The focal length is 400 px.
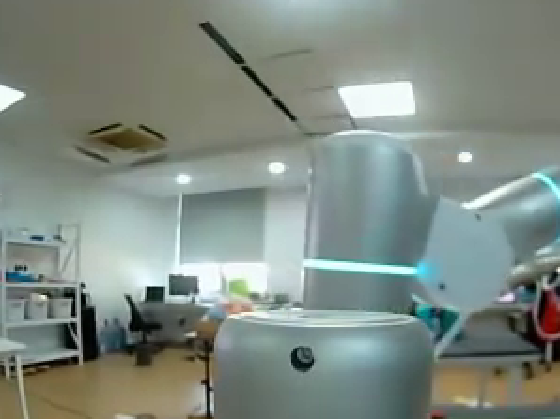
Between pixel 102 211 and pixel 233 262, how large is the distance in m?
1.997

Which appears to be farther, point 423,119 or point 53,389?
point 423,119

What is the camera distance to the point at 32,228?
4.217 meters

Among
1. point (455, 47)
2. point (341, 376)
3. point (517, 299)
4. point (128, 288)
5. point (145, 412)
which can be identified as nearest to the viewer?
point (341, 376)

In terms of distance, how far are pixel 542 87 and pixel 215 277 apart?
4.630m

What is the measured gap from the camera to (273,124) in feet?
13.226

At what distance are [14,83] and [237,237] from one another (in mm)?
3612

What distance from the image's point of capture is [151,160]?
496.2 centimetres

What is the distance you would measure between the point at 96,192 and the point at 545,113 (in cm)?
544.1

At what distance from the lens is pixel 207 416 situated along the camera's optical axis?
2.371 meters

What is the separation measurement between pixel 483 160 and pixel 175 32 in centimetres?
372.3

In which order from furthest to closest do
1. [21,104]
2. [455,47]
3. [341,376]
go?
[21,104]
[455,47]
[341,376]

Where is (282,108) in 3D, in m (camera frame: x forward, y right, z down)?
(3.603, 0.012, -0.938)

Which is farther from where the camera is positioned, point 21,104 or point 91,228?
point 91,228

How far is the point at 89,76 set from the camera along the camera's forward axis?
2.834 m

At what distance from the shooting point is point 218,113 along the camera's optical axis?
3.727 meters

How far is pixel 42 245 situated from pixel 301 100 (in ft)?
11.284

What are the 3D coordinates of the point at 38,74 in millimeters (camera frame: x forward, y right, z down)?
(2677, -1974, -1142)

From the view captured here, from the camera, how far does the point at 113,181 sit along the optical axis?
5355 millimetres

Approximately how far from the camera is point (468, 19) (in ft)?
6.994

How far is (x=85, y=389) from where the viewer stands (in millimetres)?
3126

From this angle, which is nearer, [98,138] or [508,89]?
[508,89]

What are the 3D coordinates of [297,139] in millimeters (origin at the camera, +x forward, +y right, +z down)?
(4375, 188, -772)
